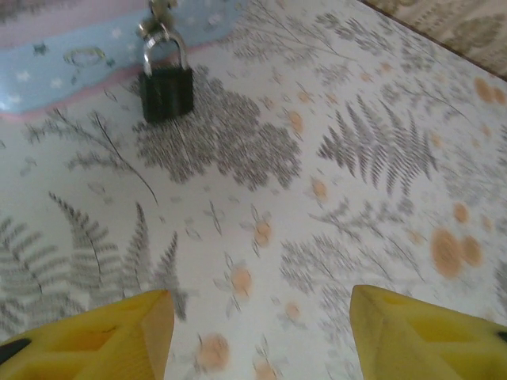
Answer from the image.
Q1. In this image, is the padlock located at x=166, y=85 less than 87 millimeters from the tips of the fingers?
(A) No
(B) Yes
A1. (A) No

